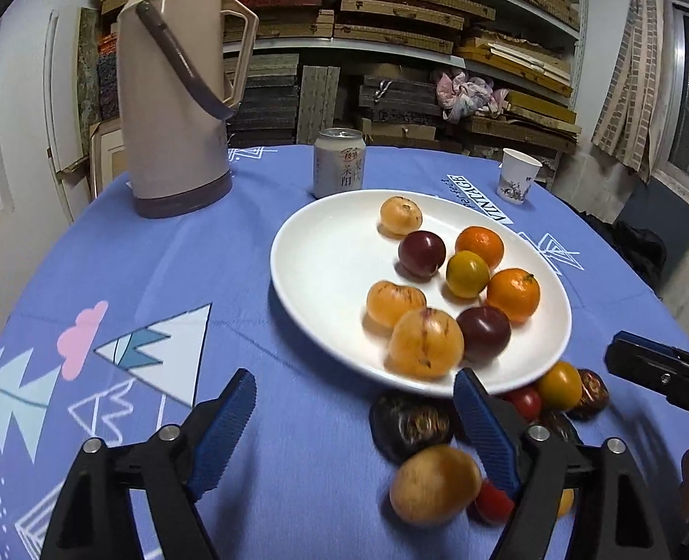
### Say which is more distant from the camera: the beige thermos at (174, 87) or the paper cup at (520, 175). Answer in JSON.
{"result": "paper cup"}

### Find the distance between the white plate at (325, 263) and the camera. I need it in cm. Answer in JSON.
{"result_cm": 26}

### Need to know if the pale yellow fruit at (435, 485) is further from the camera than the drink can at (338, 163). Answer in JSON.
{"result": false}

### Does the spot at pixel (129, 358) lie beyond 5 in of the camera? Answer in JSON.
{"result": true}

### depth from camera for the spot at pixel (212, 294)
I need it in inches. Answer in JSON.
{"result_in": 9}

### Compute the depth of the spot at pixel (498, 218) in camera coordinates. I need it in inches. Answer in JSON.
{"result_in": 15}

